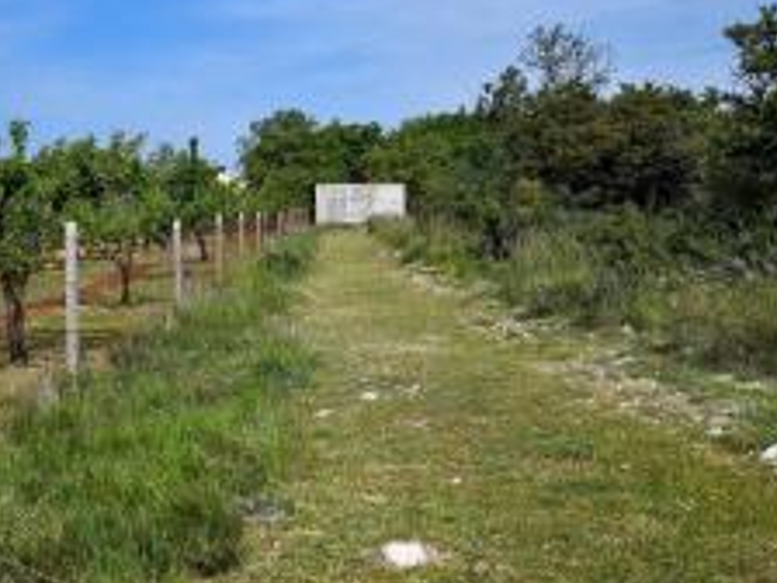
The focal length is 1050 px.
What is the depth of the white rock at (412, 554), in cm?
468.4
